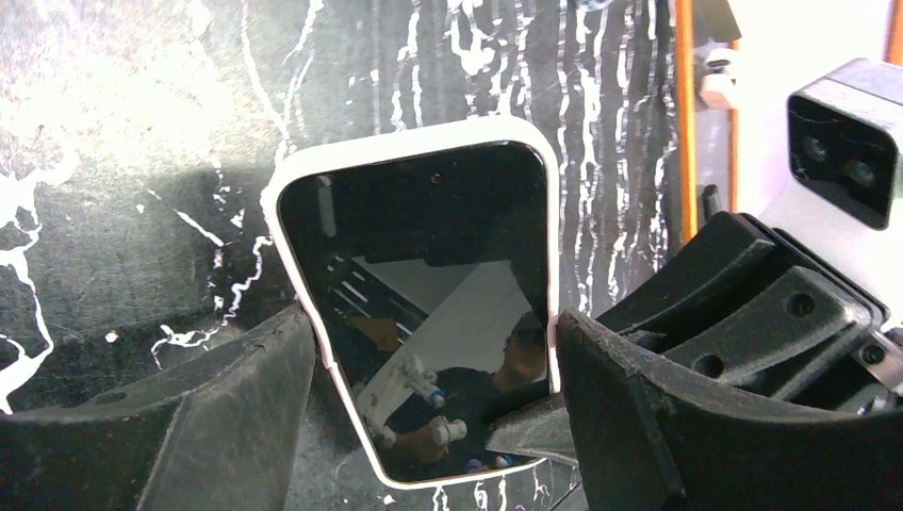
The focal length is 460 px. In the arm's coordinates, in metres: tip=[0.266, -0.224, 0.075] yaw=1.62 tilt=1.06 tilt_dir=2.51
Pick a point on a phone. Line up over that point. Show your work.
Phone: pixel (412, 213)
Where the gripper would land: (435, 314)
Gap right in the image ≈ -0.024 m
Gap up in the image ≈ 0.033 m
Image right, in the arm's axes = (cos(yaw), sin(yaw)) = (cos(1.62), sin(1.62)) = (-0.049, 0.999)
Image up, in the arm's axes = (-sin(yaw), cos(yaw)) = (-0.999, -0.049)
Move = gap right × image right + gap up × image up = -0.024 × (-0.049, 0.999) + 0.033 × (-0.999, -0.049) = (-0.032, -0.026) m
New position = tip + move = (0.266, -0.224) + (-0.032, -0.026) = (0.234, -0.250) m
Length of the move = √((-0.032)² + (-0.026)²) = 0.041 m
Lined up before moving (within 0.02 m)? 0.041 ≥ 0.02, so no
